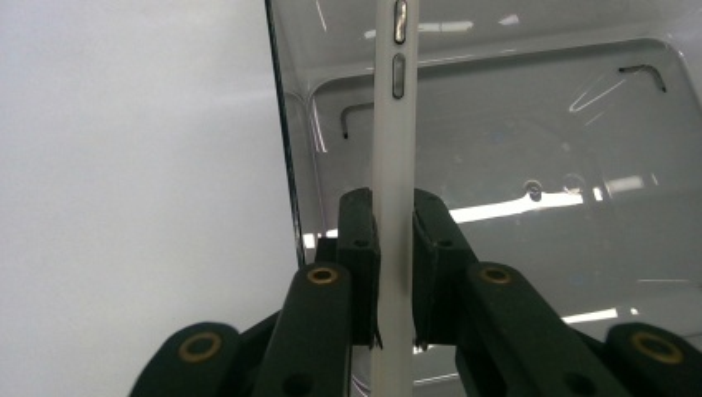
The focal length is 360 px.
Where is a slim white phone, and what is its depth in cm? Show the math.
Location: (394, 124)
Edges: (372, 198), (412, 198)
Size in pixels = 412 - 372 = 40 px
Real size ~ 1.0 cm
Distance from the camera = focal length * real size / size in pixels = 360 * 1.0 / 40 = 9.0 cm
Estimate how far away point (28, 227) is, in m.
0.181
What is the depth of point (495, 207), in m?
0.187
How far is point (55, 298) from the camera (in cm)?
17.3
